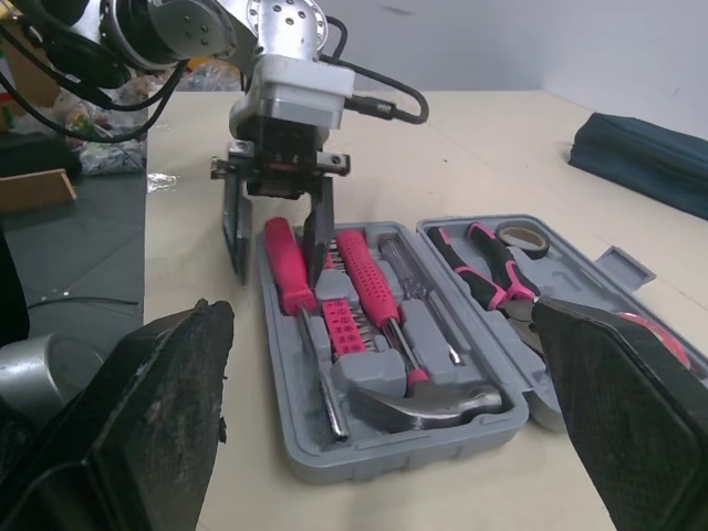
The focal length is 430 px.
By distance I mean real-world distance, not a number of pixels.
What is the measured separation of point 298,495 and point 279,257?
0.147 metres

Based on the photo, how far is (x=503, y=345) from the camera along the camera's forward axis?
0.257 m

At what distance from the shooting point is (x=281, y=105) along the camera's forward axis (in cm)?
21.3

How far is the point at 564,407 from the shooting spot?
87mm

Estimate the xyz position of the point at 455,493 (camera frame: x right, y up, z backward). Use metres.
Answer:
(0.046, -0.103, -0.199)

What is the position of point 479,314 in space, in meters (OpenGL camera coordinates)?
(0.078, -0.030, -0.277)

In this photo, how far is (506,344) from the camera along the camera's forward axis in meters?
0.257

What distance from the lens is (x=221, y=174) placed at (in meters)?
0.279

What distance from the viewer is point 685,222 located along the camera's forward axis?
1.566ft

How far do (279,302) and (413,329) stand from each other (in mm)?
83

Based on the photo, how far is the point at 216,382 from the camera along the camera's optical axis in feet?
0.289

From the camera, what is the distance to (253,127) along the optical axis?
0.847 feet

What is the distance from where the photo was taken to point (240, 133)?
0.275m

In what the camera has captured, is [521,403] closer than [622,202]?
Yes

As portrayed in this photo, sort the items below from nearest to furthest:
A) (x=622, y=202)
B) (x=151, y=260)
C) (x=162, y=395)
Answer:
(x=162, y=395)
(x=151, y=260)
(x=622, y=202)

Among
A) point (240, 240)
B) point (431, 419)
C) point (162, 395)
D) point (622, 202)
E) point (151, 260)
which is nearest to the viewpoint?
point (162, 395)

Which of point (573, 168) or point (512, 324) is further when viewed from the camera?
point (573, 168)

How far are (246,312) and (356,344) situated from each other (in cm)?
8.0

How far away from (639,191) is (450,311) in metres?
0.408

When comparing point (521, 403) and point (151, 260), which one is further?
point (151, 260)

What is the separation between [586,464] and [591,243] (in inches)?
15.09

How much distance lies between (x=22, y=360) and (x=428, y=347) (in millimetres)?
327

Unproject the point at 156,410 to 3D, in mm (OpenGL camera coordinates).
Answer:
(-28, -20, -61)
